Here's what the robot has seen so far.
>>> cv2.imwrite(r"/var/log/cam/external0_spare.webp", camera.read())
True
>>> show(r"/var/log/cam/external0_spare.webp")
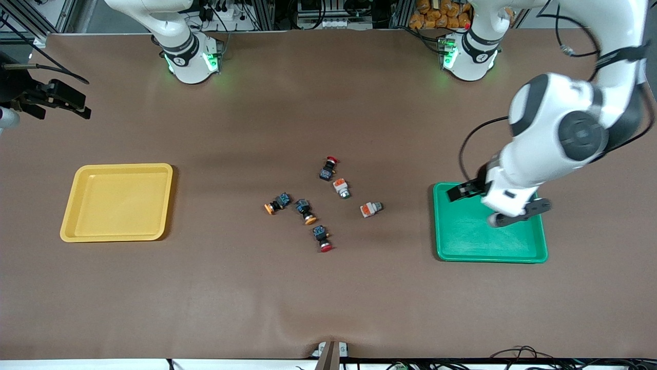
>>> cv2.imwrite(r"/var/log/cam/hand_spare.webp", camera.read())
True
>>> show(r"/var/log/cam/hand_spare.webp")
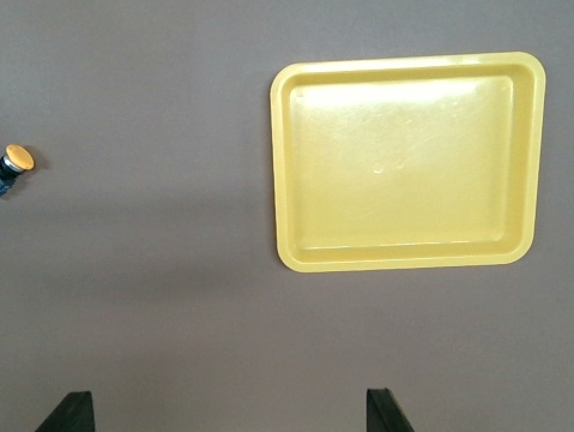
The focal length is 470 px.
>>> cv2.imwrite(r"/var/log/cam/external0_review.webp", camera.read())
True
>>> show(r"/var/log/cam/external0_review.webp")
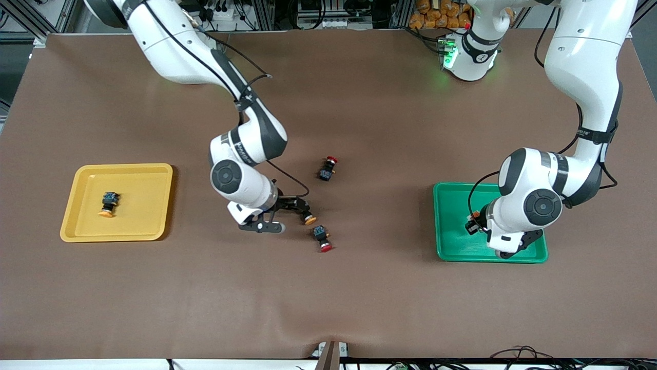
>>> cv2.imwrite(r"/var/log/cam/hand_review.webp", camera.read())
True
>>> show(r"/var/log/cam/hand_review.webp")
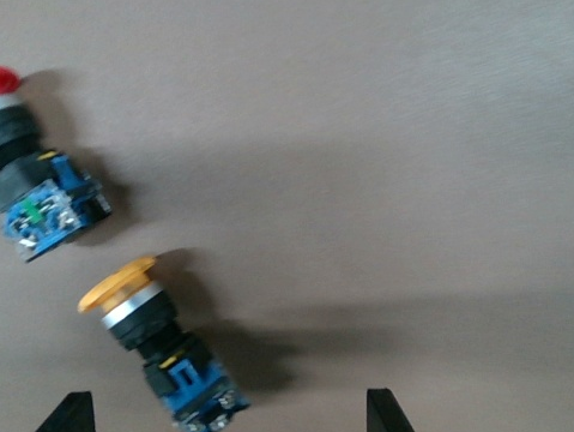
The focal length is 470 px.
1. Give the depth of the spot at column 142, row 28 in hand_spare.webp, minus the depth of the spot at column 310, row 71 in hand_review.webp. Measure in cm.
38.6 cm
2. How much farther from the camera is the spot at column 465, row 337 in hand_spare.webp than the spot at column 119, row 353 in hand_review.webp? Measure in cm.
43.9 cm
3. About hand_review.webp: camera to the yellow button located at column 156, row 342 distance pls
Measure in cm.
18.8 cm
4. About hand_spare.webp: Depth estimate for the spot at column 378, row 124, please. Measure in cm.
60.8 cm
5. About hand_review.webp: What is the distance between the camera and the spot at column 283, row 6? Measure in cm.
18.7 cm
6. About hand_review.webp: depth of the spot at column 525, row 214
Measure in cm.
18.8 cm
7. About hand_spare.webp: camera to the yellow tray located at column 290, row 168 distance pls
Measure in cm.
60.8 cm
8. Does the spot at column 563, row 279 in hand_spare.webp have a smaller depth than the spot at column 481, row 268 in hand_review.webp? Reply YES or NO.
NO
